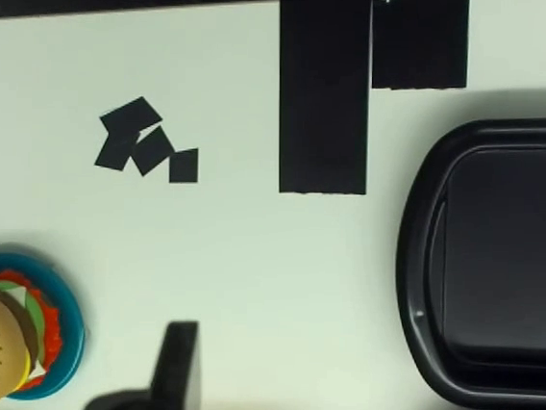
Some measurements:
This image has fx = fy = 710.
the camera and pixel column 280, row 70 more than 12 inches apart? Yes.
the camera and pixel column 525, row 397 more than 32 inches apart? No.
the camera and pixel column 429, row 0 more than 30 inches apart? No.
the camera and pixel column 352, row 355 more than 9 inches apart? Yes.
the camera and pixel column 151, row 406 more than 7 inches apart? No.
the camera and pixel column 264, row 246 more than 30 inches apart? No.
